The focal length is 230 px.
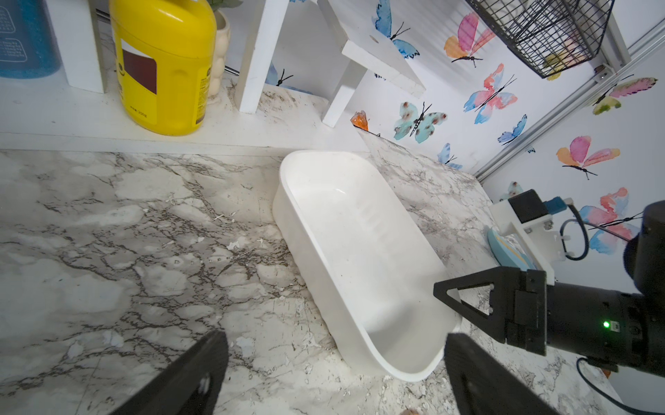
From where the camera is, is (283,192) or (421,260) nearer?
(283,192)

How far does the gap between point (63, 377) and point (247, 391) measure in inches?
4.35

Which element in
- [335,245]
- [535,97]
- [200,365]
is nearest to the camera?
[200,365]

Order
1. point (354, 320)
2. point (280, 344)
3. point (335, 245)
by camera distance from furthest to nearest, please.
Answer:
point (335, 245) > point (280, 344) > point (354, 320)

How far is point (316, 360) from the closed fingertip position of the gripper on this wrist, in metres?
0.15

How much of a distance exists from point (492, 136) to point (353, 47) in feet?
2.00

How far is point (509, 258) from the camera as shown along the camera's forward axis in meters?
0.50

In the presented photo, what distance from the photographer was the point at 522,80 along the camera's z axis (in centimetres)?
56.7

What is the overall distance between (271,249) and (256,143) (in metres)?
0.14

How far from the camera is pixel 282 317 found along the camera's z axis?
0.737 ft

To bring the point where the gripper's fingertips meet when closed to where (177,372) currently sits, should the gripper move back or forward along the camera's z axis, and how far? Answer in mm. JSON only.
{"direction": "back", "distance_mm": 23}

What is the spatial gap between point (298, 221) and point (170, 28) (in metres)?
0.17

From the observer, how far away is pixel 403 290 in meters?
0.31

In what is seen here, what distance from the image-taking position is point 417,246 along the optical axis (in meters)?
0.31

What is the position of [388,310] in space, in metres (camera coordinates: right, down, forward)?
(0.065, 0.114, 0.286)

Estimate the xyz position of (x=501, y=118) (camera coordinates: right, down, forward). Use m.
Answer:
(0.456, -0.241, 0.643)

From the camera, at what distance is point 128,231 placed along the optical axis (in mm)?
197

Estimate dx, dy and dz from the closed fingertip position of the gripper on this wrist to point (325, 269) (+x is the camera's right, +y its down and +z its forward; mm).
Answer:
(-9, -3, 107)

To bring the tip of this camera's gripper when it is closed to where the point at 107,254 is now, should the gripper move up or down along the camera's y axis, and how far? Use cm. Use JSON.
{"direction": "up", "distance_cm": 1.9}

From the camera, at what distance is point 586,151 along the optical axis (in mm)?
604

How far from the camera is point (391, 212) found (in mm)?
328

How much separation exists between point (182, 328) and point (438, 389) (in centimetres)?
27.7

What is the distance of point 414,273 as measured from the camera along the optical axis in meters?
0.31

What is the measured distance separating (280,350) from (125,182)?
8.01 inches

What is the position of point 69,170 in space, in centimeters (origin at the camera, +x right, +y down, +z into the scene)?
(-22.7, -3.3, 19.9)

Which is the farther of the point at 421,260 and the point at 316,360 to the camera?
the point at 421,260
